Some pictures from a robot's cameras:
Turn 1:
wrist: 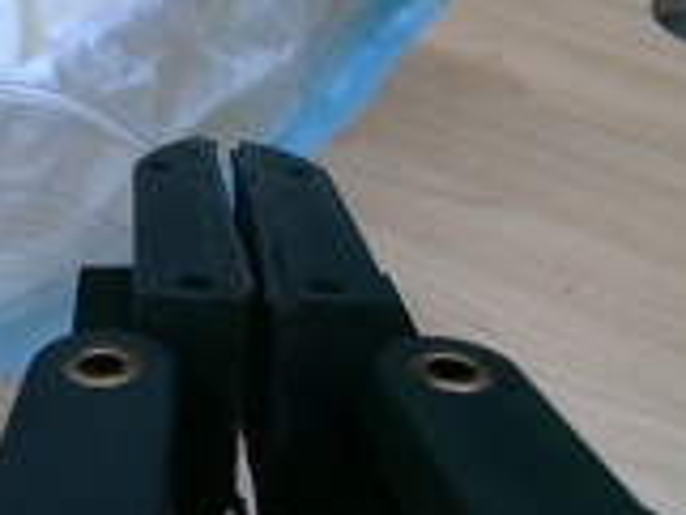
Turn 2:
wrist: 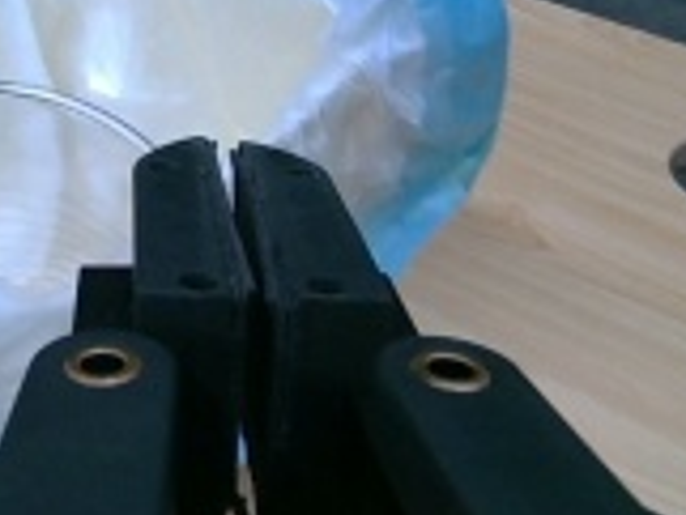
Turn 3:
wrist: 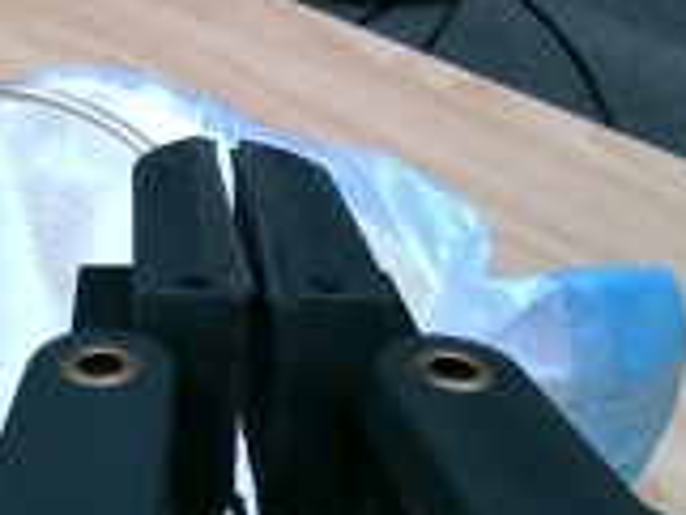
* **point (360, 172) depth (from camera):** 0.24 meters
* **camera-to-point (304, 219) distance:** 0.09 meters
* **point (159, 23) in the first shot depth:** 0.21 meters
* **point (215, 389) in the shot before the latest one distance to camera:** 0.08 meters
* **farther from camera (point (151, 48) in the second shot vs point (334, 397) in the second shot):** point (151, 48) in the second shot
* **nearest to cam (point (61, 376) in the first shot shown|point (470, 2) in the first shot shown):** point (61, 376) in the first shot shown
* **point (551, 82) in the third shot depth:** 1.61 meters
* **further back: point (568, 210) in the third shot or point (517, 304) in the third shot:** point (568, 210) in the third shot
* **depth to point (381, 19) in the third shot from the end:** 0.28 meters
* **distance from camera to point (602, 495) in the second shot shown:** 0.06 meters
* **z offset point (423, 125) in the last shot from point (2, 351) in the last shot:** 0.22 meters
